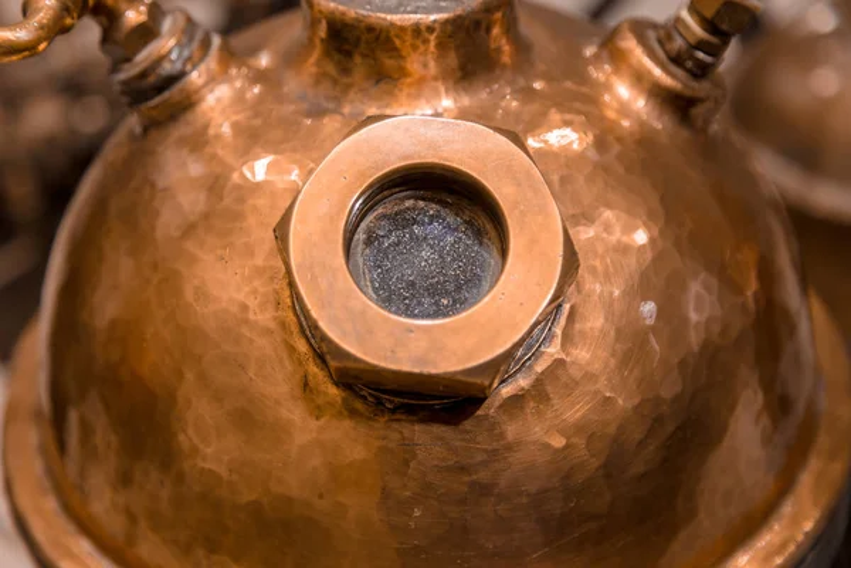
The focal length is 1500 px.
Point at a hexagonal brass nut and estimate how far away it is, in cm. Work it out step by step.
Location: (426, 341)
Edges: (312, 341), (539, 173)
Size in the image = sqrt((539 - 312)^2 + (341 - 173)^2) = 282 px
Real size ≈ 5.8 cm
Depth = focal length * real size / size in the image = 1500 * 5.8 / 282 = 30.9 cm
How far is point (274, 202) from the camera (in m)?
0.338
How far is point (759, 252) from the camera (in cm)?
36.9
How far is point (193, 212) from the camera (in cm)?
34.7
